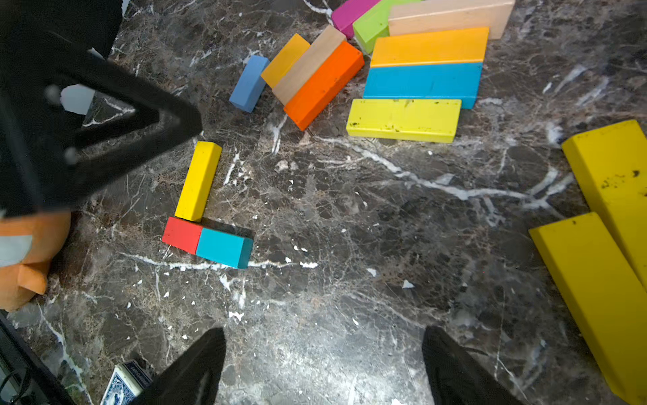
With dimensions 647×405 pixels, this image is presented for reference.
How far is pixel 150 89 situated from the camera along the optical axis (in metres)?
0.11

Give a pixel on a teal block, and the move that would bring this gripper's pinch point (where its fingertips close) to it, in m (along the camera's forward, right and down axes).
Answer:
(223, 247), offset (0.139, -0.100, -0.013)

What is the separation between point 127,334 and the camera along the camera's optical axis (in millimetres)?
282

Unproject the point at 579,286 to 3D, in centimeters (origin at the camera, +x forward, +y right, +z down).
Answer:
(13.2, 15.0, 4.2)

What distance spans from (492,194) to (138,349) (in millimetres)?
395

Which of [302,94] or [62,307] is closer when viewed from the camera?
[302,94]

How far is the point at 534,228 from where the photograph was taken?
0.484 ft

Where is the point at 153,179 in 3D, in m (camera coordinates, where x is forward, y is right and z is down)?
(0.326, -0.239, -0.039)

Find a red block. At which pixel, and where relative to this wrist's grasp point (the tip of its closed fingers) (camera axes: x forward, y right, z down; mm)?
[182, 234], offset (165, -159, -22)

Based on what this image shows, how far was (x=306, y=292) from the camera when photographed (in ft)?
0.68

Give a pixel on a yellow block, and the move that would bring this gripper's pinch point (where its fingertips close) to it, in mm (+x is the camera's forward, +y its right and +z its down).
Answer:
[198, 181], offset (173, -144, -80)

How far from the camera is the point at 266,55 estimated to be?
11.45 inches

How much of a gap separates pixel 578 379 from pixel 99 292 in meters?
0.50

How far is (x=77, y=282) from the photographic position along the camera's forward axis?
34.6cm

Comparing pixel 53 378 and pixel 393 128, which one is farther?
pixel 53 378

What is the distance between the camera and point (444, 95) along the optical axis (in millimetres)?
182

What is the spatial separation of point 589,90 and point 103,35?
79.8cm

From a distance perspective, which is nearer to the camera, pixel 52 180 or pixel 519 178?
pixel 52 180

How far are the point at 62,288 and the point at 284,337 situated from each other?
0.40m

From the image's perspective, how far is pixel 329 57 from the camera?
234 mm
